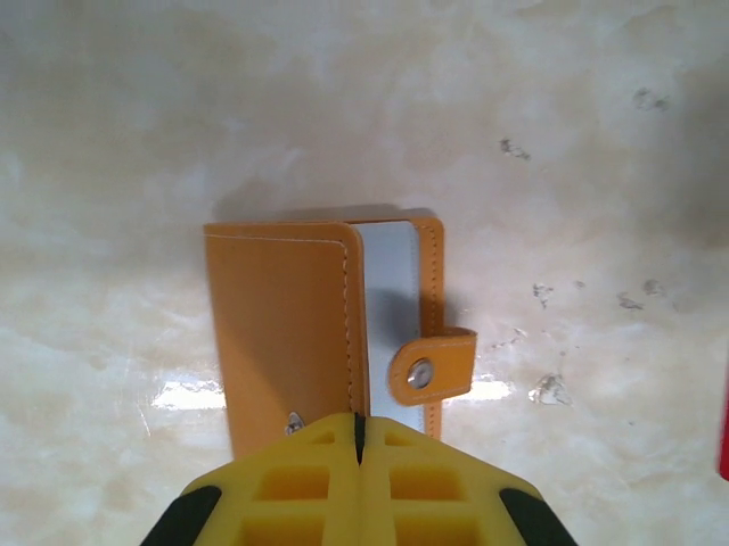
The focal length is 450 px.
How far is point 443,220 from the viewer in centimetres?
16.0

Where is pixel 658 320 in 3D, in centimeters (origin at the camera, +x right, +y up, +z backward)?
(12.2, -1.8, -17.9)

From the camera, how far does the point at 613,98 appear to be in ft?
0.519

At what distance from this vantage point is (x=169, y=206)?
14.9 cm

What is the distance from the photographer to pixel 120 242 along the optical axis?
5.88 inches

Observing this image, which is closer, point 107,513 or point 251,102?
point 251,102

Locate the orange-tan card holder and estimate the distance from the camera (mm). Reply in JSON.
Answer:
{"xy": [285, 330], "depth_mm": 118}

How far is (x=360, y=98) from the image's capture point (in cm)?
14.8

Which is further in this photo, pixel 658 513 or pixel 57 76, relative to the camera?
pixel 658 513

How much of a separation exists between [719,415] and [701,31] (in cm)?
15.6

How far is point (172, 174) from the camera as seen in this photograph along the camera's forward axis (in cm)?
14.7

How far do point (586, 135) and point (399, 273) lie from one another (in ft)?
0.279

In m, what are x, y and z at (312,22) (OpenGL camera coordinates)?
(-0.014, 0.081, -0.142)

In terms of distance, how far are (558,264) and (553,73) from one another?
68 mm

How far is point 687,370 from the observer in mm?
186

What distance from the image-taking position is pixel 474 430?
18.0 cm

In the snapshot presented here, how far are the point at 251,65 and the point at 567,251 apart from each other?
130 mm

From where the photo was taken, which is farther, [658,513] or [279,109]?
[658,513]
